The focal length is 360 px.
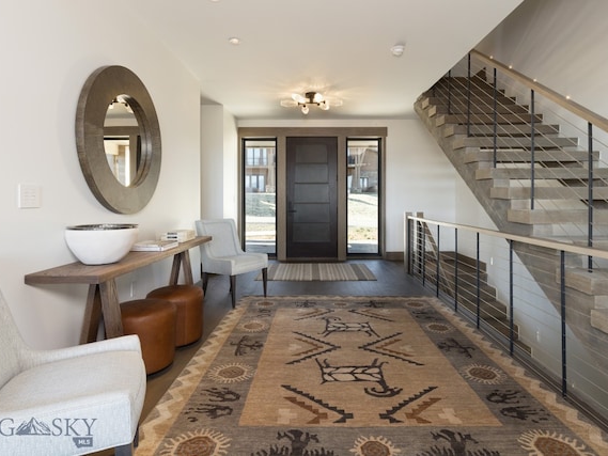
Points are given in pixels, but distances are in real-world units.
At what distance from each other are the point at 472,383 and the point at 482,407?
25cm

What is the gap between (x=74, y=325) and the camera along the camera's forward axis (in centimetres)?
215

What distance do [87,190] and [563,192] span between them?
3557 mm

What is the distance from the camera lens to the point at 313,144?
637 cm

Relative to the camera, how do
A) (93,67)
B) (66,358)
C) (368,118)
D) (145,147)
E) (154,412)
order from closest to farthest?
(66,358) < (154,412) < (93,67) < (145,147) < (368,118)

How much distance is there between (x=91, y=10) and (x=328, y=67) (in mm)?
2334

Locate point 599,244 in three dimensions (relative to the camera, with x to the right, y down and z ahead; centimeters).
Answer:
(199, 11, 237)

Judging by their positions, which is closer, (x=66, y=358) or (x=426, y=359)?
(x=66, y=358)

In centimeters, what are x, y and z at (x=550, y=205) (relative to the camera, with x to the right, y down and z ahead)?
(269, -24, 385)

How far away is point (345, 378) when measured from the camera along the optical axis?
2106 mm

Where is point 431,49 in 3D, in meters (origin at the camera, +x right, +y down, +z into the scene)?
(1.23, -1.72, 3.42)

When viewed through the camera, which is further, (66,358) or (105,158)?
(105,158)

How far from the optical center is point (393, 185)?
20.9 ft

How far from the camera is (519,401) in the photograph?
1.82 meters

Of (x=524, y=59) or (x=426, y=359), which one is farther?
(x=524, y=59)

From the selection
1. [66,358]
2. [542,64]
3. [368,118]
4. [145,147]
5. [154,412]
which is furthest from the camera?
[368,118]

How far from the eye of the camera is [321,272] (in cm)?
525

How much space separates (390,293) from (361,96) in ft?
9.03

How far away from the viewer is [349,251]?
6746 mm

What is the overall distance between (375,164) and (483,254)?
7.88ft

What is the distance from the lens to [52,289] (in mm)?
1974

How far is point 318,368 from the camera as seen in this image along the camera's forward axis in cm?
223

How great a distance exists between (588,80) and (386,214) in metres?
3.45
